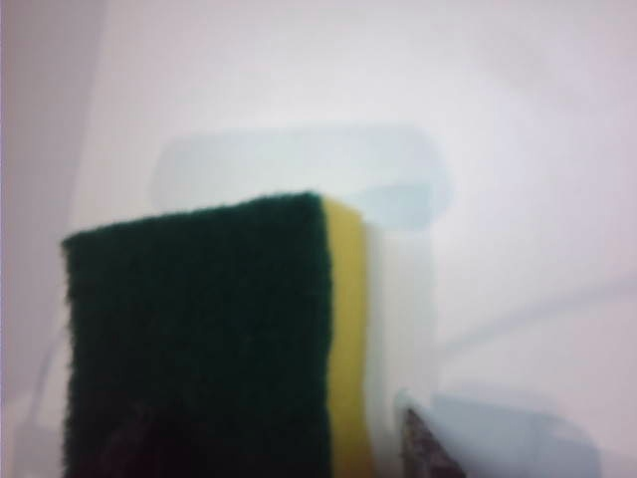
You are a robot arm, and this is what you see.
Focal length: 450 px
Gripper needs to go left or right to reach the sponge?
left
From the end effector's own viewpoint, up or down to point at the sponge?
up
